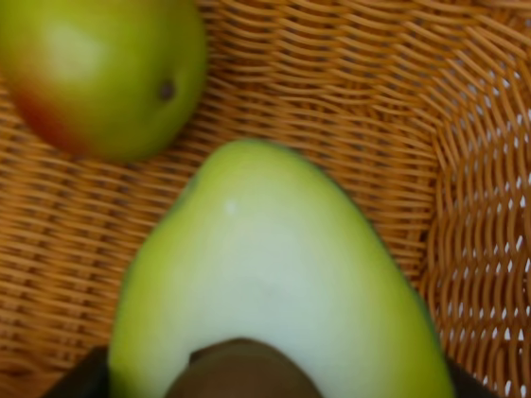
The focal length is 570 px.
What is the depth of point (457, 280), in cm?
21.1
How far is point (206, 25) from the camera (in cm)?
22.0
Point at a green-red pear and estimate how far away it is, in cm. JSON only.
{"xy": [98, 71], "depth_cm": 16.3}
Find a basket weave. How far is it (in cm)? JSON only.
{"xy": [23, 256], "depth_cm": 21.7}
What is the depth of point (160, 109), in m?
0.18
